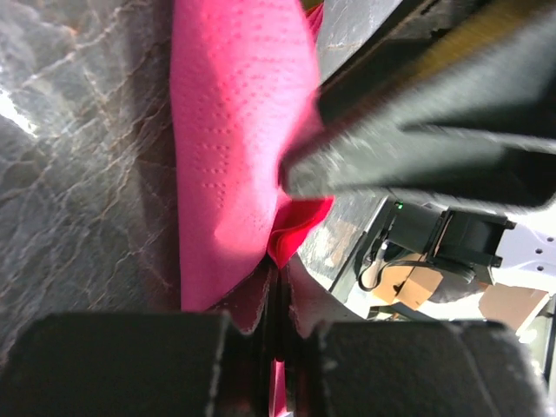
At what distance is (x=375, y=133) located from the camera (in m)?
0.08

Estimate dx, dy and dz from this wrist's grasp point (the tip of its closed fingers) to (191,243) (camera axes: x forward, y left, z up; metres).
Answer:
(-0.065, 0.021, 0.010)

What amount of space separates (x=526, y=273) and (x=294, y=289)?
0.36m

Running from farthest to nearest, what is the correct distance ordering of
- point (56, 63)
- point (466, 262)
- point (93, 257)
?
point (466, 262) → point (93, 257) → point (56, 63)

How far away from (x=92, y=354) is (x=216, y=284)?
5.9 centimetres

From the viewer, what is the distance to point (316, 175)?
87mm

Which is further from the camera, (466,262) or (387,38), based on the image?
(466,262)

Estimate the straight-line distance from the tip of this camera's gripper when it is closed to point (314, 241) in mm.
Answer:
72

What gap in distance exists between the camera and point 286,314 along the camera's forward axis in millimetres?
80

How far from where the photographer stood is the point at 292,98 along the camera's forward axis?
0.223ft

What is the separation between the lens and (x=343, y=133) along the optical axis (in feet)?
0.25

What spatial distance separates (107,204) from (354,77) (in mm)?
66

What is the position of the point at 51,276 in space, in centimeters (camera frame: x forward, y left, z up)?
(6.3, 4.4, -1.3)

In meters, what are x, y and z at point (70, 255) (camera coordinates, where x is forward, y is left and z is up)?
(0.065, 0.041, -0.009)

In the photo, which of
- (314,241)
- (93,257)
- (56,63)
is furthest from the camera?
(314,241)

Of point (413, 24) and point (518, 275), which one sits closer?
point (413, 24)

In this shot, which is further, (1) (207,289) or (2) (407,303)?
(2) (407,303)

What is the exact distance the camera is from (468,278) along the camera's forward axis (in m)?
0.40

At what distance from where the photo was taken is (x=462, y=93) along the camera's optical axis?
2.59 inches

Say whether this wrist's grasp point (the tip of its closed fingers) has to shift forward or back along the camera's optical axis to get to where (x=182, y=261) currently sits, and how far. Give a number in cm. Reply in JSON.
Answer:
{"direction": "back", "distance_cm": 5.9}

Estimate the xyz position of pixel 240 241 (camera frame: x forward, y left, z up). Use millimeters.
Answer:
(86, 11, -8)

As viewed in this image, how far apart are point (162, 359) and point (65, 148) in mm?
42

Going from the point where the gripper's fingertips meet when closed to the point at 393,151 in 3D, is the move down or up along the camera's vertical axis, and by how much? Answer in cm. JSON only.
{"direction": "up", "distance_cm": 3.3}

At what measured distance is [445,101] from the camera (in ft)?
0.22

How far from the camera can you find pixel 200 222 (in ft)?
0.26

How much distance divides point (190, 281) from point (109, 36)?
0.06m
